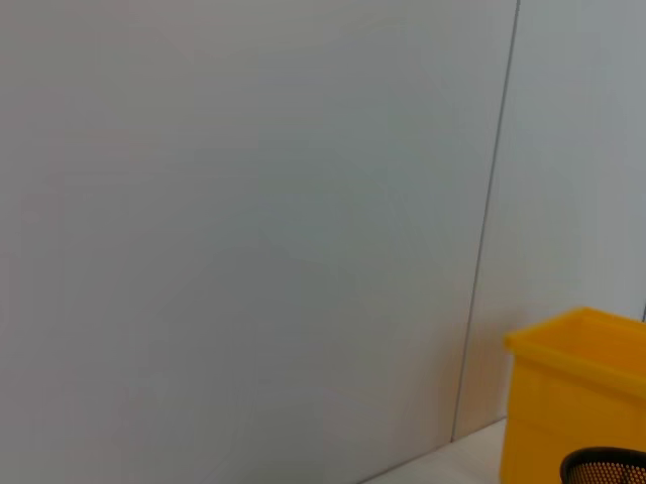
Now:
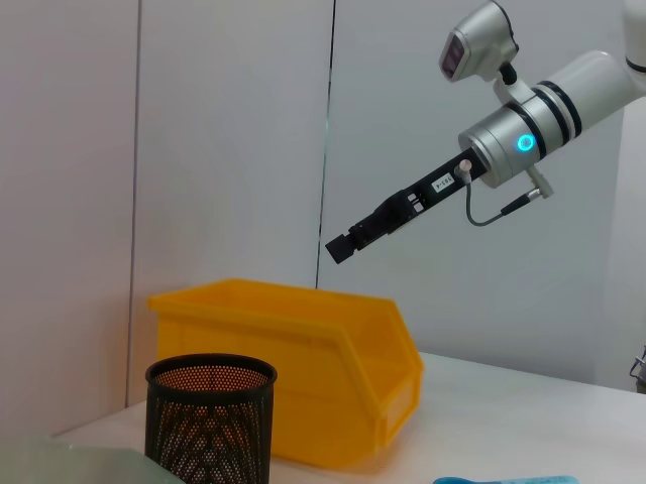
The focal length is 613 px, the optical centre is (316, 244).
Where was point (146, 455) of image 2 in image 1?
out of view
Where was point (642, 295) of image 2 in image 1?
out of view
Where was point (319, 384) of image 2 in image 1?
out of view
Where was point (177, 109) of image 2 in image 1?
[539, 100]
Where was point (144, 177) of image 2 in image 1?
[497, 185]
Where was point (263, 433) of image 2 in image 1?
out of view
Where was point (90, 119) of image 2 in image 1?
[456, 122]
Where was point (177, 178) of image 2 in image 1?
[528, 184]
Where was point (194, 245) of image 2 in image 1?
[534, 261]
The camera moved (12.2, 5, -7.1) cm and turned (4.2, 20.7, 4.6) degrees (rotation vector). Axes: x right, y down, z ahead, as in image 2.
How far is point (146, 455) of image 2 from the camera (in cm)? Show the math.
Same point in image 1: out of view, so can't triangulate
Depth by eye: about 37.8 cm
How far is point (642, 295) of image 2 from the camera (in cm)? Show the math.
Same point in image 1: out of view, so can't triangulate
Depth by eye: about 251.8 cm
